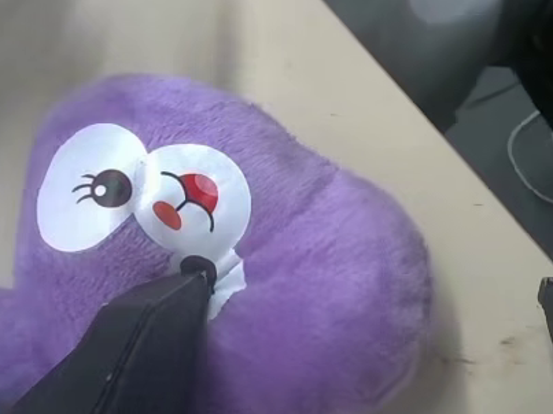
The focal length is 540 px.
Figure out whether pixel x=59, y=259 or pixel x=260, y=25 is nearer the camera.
Pixel x=59, y=259.

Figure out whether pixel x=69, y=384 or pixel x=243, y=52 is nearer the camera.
Pixel x=69, y=384.

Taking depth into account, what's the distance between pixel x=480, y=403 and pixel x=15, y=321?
About 9.2 cm.

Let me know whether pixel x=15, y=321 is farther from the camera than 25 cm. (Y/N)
N.

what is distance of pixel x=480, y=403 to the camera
About 9.9 cm.

